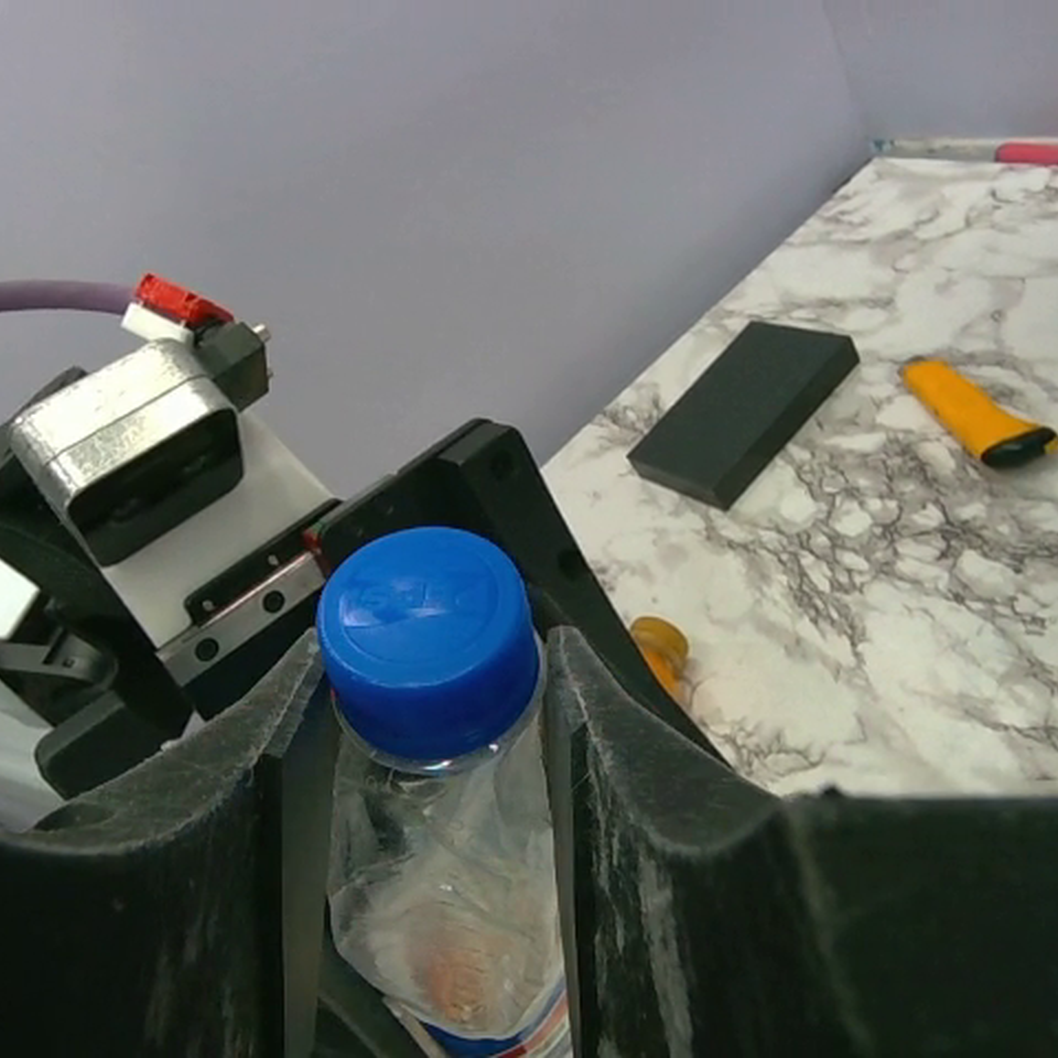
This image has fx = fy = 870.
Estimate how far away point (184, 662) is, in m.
0.208
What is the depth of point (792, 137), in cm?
82.1
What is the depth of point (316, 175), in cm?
65.8
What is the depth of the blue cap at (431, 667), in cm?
12.3
